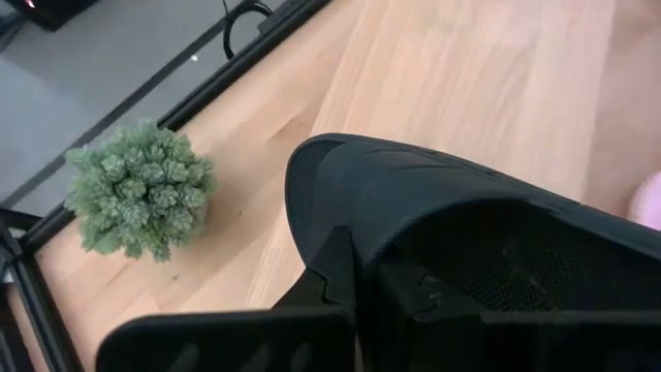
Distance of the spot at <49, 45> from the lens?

1900 millimeters.

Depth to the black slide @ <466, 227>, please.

116 millimeters.

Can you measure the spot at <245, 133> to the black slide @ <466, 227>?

388 millimeters.

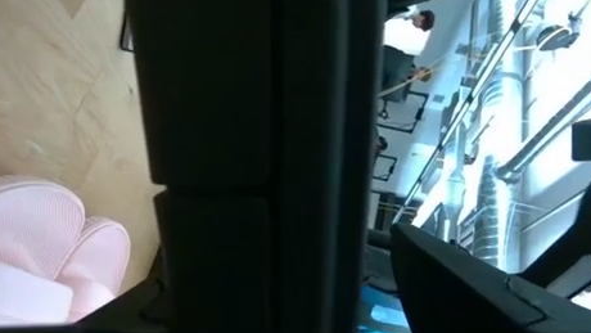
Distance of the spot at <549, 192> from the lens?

3464 millimeters.

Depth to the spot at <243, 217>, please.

55 millimeters.

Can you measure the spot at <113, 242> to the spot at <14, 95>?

130 millimeters.

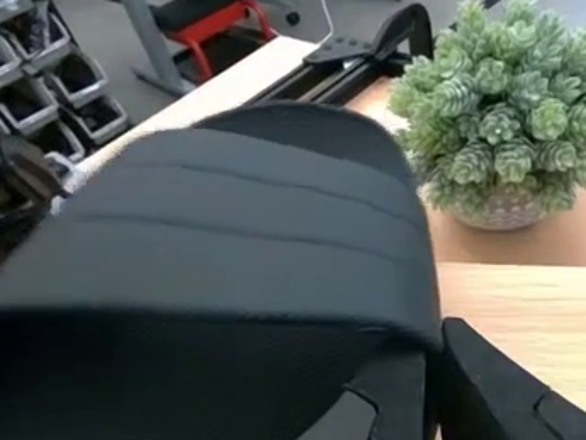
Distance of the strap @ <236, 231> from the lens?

106 millimeters.

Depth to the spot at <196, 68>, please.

2434 millimeters.

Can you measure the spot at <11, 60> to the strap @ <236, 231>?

1989 millimeters.

